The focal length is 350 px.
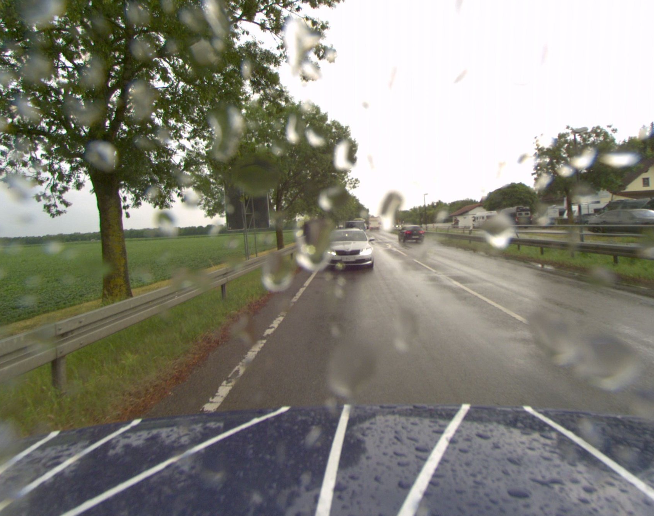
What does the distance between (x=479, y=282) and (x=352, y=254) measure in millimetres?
4007

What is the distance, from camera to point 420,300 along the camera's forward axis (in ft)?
24.9

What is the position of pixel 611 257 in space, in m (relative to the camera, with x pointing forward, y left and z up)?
(9.36, -8.00, 0.02)

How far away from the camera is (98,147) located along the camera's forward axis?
28.4 feet

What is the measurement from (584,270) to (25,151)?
58.2ft

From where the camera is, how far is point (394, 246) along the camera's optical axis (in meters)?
25.0

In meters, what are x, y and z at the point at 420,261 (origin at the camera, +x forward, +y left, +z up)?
(14.99, -4.09, -0.11)

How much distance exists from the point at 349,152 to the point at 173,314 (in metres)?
23.6

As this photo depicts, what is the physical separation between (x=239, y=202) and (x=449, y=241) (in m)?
17.2

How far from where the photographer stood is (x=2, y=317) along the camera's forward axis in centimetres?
1326

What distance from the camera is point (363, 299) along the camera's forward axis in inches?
307

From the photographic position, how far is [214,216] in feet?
88.5

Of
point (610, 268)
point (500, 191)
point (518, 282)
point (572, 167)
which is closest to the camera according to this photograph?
point (518, 282)

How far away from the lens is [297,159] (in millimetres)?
27144

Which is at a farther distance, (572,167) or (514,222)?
(514,222)

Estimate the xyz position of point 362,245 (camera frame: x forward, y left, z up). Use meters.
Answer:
(12.49, -1.32, 0.46)

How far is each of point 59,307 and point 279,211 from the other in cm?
1663

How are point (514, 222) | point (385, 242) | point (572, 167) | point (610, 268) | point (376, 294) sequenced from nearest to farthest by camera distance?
point (376, 294), point (610, 268), point (385, 242), point (572, 167), point (514, 222)

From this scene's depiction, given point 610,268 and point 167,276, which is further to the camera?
point 167,276

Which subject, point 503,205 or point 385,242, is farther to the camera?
point 503,205

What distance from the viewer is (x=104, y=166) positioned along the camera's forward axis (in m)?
7.87

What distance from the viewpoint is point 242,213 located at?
52.6 ft

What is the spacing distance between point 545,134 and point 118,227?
123ft
